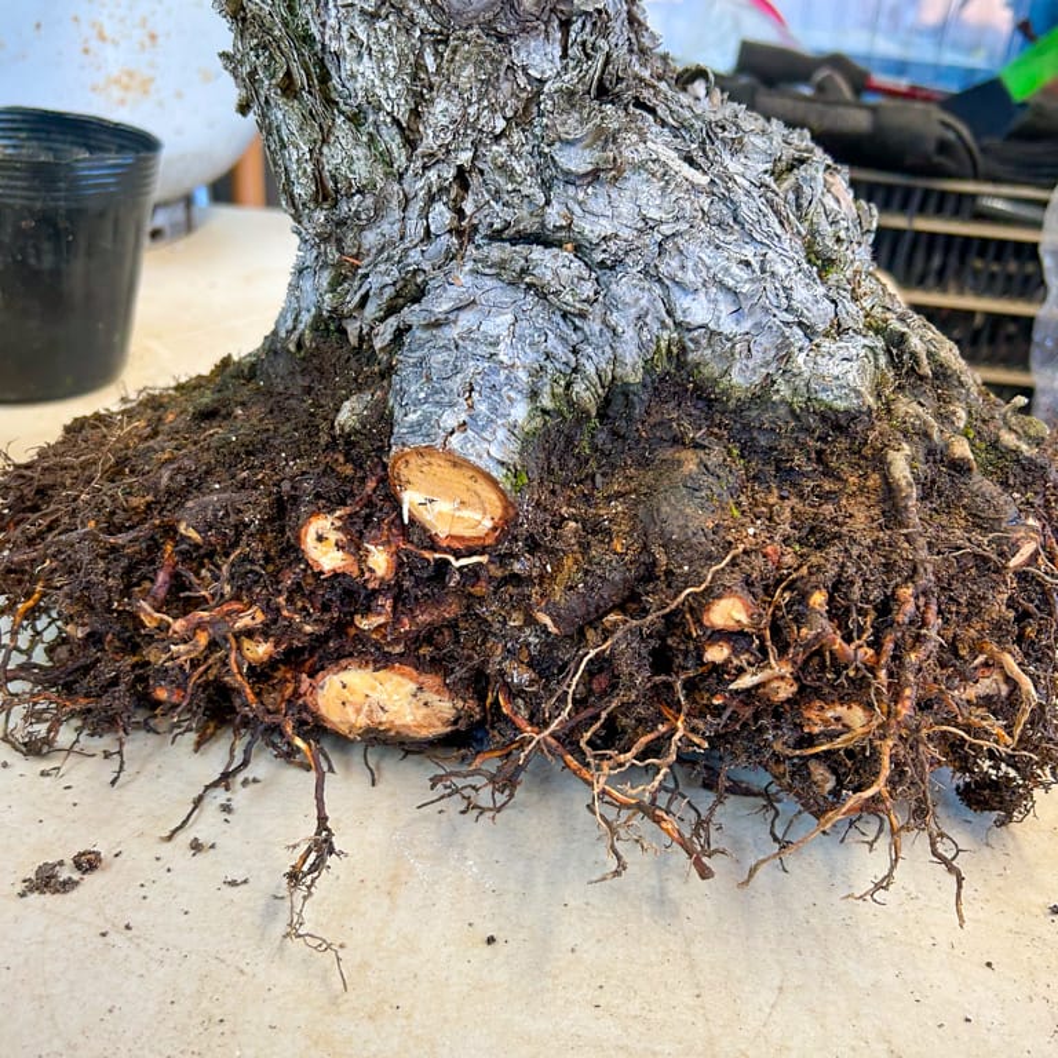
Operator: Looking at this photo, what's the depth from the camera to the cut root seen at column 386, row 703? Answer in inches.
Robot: 13.6
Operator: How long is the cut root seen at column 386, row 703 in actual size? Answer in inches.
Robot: 1.6
